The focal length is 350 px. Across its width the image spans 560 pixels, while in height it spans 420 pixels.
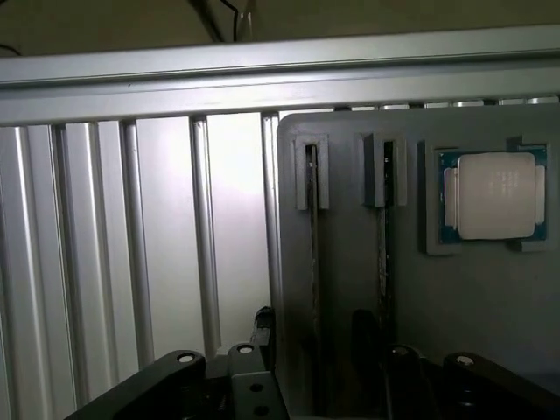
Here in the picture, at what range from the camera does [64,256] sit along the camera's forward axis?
19.8cm

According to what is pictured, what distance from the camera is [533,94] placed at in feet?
0.606

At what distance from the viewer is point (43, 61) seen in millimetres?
189

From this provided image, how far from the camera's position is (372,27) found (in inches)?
40.63

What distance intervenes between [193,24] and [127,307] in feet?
3.468

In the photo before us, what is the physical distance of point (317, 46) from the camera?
186 millimetres

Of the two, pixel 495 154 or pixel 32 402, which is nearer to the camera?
pixel 495 154

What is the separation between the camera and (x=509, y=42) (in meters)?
0.183

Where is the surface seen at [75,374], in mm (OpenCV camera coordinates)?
(-120, 95, 201)

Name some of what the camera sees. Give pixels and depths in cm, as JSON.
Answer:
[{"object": "bench", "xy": [165, 244], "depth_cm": 19.6}, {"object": "grey holder", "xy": [489, 316], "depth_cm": 18.2}, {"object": "ram", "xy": [313, 254], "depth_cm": 17.4}, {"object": "processor chip", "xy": [495, 193], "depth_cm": 16.6}]

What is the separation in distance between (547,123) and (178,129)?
0.195m

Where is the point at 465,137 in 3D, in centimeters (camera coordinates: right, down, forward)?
(9.5, -3.9, 17.3)

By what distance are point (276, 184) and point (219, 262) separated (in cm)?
5.5

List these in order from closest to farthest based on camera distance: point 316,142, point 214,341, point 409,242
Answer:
point 316,142, point 409,242, point 214,341

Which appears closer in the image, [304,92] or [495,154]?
[495,154]

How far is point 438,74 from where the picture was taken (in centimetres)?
18.7

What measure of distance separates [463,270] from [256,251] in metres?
0.111

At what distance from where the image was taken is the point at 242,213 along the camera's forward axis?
0.194m
